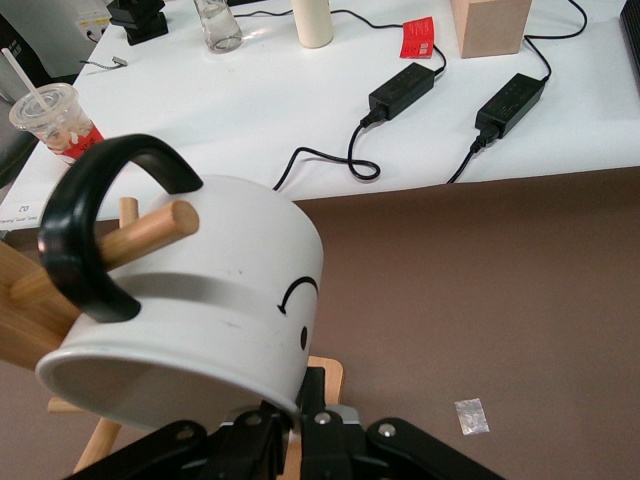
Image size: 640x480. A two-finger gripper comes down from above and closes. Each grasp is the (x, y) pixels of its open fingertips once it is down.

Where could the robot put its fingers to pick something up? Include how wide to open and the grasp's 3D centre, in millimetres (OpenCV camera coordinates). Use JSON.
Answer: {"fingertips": [[469, 113], [523, 131]], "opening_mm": 81, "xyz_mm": [251, -178, 559]}

